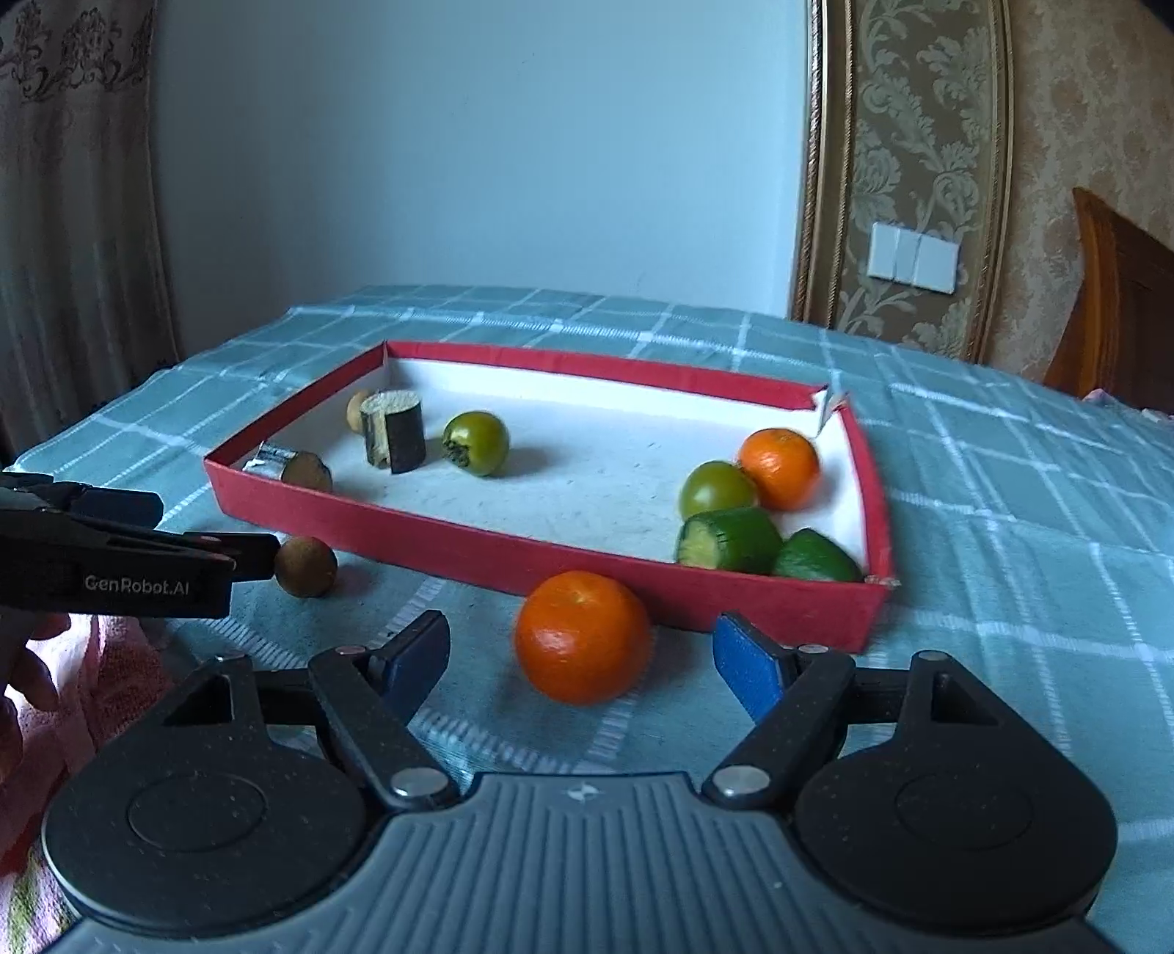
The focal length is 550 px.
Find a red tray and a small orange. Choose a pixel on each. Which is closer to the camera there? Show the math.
Red tray: at (797, 610), depth ~ 18.0 cm
Small orange: at (780, 459), depth ~ 25.2 cm
Compare the depths: 18.0 < 25.2
Answer: red tray
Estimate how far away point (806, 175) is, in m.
0.68
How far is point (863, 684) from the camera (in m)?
0.08
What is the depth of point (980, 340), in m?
0.78
